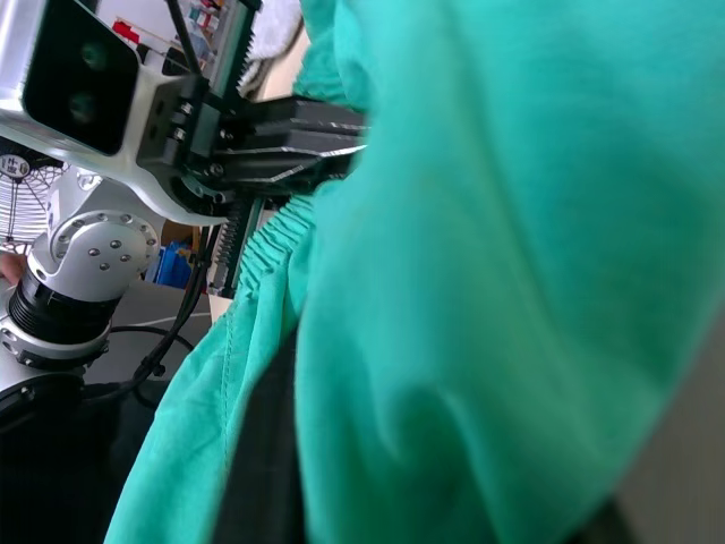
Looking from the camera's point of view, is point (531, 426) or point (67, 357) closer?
point (531, 426)

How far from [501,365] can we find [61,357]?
30.9 centimetres

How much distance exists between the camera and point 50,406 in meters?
0.30

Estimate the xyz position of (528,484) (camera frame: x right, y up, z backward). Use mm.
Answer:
(25, -32, -65)

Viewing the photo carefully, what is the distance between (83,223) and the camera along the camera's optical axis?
8.81 inches

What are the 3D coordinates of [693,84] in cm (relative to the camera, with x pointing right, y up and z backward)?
(6.3, 3.5, -8.3)

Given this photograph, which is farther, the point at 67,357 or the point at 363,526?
the point at 67,357

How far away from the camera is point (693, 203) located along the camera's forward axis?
0.08 metres

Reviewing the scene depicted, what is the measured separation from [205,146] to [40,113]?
0.05m

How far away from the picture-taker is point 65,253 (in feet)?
0.76

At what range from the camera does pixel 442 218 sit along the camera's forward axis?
0.08 m

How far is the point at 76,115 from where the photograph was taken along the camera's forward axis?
0.14 metres

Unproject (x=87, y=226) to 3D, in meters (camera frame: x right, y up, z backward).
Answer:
(-0.140, 0.022, -0.224)

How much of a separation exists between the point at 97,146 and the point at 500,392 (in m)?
0.15

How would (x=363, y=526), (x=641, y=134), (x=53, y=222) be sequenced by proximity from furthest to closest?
(x=53, y=222) > (x=641, y=134) > (x=363, y=526)

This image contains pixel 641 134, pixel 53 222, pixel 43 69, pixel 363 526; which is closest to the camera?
pixel 363 526

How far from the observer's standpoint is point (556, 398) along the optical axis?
73 mm

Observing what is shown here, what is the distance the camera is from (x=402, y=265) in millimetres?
77

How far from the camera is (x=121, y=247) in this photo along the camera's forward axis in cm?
23.7

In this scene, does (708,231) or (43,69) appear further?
(43,69)
